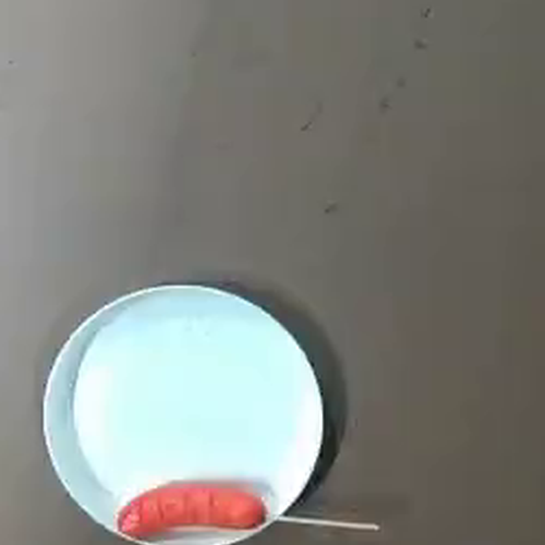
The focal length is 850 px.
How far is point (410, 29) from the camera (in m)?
0.528
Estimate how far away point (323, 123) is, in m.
0.539
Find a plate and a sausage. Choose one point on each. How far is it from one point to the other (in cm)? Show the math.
Plate: pixel (177, 382), depth ≈ 56.6 cm
Sausage: pixel (221, 506), depth ≈ 55.5 cm
Gap in the image plane ≈ 8.6 cm
Depth gap = 56.6 - 55.5 = 1.1 cm
Distance = √(gap in the image plane² + depth gap²) = √(8.6² + 1.1²) = 8.7 cm
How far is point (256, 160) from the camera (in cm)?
54.3
